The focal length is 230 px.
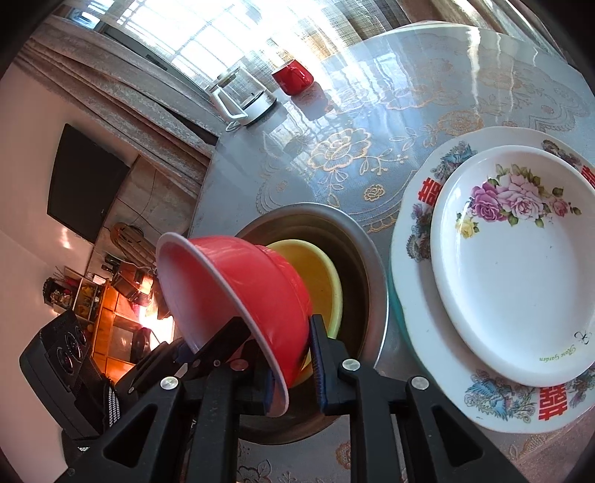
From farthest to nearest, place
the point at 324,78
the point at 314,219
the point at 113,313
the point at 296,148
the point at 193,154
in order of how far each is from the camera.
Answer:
1. the point at 113,313
2. the point at 193,154
3. the point at 324,78
4. the point at 296,148
5. the point at 314,219

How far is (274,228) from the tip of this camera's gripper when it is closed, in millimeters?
83

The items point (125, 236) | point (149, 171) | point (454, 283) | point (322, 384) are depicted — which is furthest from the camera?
point (125, 236)

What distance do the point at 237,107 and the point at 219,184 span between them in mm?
236

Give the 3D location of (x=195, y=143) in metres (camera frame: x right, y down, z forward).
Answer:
(-0.441, -0.525, 0.873)

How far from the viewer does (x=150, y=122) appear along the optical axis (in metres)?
0.788

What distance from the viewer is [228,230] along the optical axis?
0.343m

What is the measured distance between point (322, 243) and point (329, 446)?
5.92 inches

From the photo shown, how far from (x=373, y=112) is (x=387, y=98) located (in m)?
0.041

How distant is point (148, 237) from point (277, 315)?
184.4 centimetres

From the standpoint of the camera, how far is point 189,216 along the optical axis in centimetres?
146.3

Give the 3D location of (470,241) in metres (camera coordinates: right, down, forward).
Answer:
(0.112, -0.011, 0.112)

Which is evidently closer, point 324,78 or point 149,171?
point 324,78

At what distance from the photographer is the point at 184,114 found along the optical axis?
2.553 ft

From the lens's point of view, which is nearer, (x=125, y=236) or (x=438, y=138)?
(x=438, y=138)

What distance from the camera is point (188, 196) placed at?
1.341m

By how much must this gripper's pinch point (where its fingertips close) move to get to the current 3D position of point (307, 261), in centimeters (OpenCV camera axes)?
(0.8, -3.5, 1.5)

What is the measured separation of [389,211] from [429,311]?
0.107 metres

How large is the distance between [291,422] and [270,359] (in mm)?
61

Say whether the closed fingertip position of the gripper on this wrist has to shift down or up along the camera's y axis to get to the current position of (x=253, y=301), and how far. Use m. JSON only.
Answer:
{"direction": "up", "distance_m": 0.022}

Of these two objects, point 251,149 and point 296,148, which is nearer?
point 296,148

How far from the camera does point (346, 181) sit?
0.759ft

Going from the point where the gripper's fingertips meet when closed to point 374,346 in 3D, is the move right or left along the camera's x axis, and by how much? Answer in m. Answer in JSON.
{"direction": "right", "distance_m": 0.038}

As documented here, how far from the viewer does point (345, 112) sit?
303 millimetres

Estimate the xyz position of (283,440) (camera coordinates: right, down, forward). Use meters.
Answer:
(-0.005, 0.097, 0.093)

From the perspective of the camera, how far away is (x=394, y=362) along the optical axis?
0.129m

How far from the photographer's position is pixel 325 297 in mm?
132
